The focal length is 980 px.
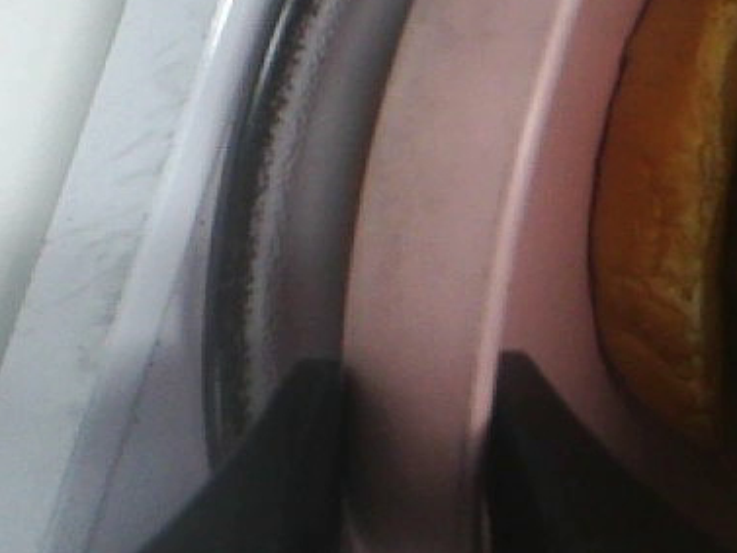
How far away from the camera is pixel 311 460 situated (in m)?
0.094

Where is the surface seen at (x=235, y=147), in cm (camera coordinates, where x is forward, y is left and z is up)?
(14.4, 2.0, 1.9)

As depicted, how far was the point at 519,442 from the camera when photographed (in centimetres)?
9.8

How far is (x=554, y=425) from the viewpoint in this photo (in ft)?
0.320

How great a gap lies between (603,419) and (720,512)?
0.050 meters

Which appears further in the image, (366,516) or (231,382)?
(231,382)

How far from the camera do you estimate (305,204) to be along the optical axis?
14.5cm

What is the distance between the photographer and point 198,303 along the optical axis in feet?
0.499

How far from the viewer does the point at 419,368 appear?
0.102 m

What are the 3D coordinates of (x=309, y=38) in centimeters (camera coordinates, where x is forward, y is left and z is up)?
(14.0, 0.9, 3.5)

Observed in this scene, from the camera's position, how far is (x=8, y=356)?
161 millimetres

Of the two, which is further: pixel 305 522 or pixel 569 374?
pixel 569 374

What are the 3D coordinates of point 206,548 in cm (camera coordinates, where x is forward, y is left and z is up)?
(8.0, 1.3, -2.1)

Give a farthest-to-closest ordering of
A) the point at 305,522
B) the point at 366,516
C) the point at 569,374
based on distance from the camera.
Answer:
1. the point at 569,374
2. the point at 366,516
3. the point at 305,522

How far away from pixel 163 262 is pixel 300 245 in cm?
2.0

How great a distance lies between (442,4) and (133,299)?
0.067m

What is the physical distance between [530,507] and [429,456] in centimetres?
1.3

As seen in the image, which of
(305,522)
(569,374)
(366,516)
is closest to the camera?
(305,522)

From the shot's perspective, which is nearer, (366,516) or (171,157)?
(366,516)

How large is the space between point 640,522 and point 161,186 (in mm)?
87

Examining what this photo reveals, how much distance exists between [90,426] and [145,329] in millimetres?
15

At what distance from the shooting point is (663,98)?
163mm

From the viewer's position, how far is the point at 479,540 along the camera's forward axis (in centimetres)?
10.2
